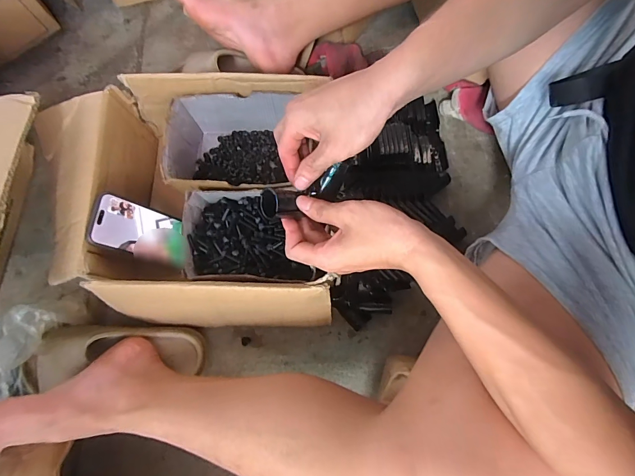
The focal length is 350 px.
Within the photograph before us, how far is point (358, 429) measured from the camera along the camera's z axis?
0.33m

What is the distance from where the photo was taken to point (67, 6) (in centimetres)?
69.5

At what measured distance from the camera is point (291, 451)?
0.34 meters

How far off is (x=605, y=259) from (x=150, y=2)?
888 millimetres

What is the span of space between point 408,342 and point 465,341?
0.24 meters

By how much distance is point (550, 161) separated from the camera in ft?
1.39

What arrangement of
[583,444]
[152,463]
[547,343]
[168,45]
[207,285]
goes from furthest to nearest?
1. [168,45]
2. [152,463]
3. [207,285]
4. [547,343]
5. [583,444]

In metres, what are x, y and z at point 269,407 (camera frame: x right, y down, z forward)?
(-0.051, 0.180, 0.370)

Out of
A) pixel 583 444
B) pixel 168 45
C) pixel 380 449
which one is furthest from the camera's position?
pixel 168 45

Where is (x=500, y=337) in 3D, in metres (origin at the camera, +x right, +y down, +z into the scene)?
(0.144, 0.078, 0.274)

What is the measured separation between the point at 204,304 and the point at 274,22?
435 mm

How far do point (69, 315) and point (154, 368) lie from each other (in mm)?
175

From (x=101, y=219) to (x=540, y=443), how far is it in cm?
51.2

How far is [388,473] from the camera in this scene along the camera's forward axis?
293 millimetres

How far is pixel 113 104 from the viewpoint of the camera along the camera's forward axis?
496mm

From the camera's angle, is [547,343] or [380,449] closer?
[547,343]

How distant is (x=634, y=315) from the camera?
0.35m

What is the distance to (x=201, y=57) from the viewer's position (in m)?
0.59

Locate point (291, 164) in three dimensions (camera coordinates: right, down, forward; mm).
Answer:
(-27, -76, 359)

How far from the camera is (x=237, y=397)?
1.269 ft

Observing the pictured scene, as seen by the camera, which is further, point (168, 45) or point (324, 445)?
point (168, 45)

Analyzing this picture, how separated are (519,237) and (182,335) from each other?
470 millimetres

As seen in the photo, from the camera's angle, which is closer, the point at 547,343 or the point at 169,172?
the point at 547,343
